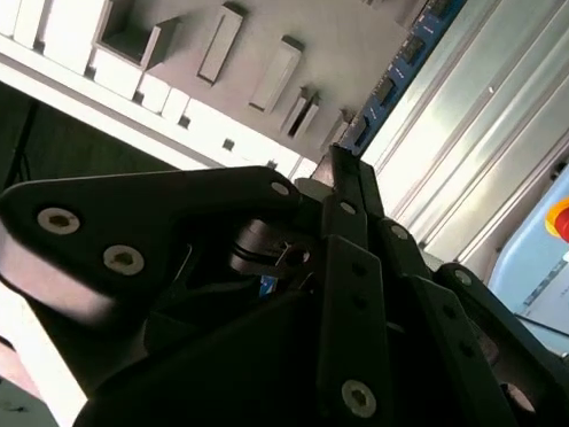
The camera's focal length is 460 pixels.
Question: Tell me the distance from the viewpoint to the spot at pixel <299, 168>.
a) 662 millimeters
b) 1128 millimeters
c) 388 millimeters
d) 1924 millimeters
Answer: c) 388 millimeters

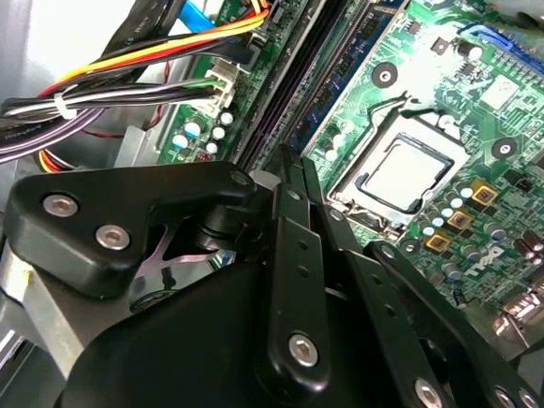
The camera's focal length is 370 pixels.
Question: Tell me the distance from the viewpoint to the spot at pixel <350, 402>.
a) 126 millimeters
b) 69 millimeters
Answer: b) 69 millimeters

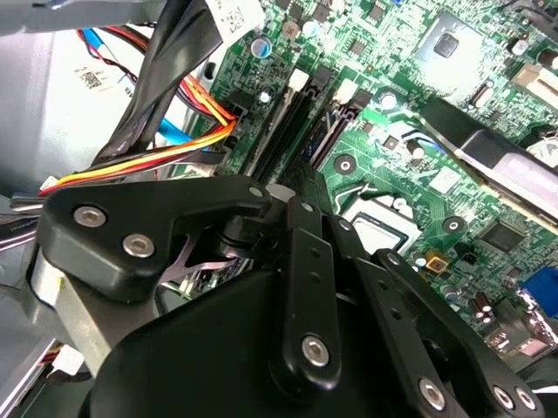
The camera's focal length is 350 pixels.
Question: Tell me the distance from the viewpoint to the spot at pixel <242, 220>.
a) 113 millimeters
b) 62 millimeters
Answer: a) 113 millimeters

